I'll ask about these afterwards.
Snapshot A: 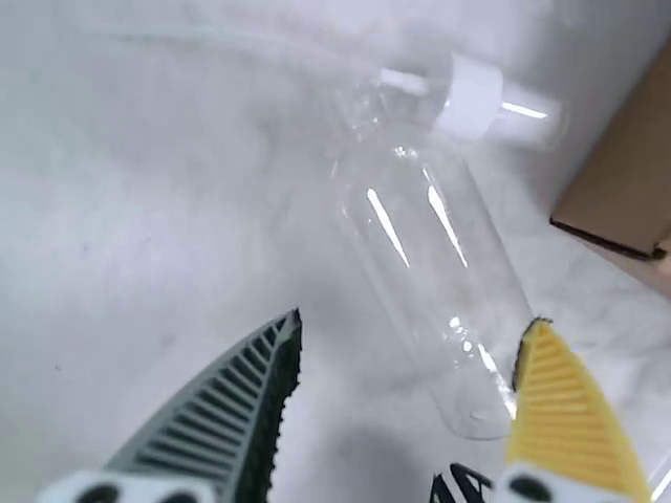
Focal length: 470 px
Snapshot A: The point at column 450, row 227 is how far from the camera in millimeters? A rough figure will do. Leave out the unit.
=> 166
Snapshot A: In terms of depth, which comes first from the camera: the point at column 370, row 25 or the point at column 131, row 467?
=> point at column 131, row 467
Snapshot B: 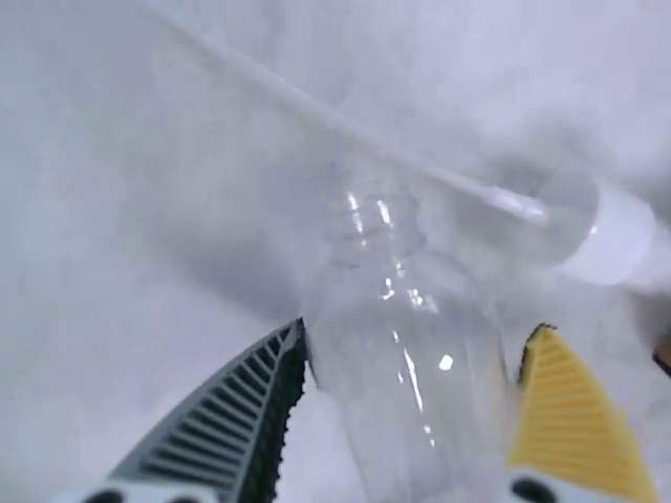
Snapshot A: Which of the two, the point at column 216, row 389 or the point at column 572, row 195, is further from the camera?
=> point at column 572, row 195
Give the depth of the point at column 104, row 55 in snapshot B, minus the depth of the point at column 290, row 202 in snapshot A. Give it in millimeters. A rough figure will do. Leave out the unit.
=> -56
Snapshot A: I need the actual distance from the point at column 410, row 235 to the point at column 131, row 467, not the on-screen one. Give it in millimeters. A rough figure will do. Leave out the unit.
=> 115
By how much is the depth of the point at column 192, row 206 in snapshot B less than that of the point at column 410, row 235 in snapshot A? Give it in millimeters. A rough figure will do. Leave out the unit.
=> 47
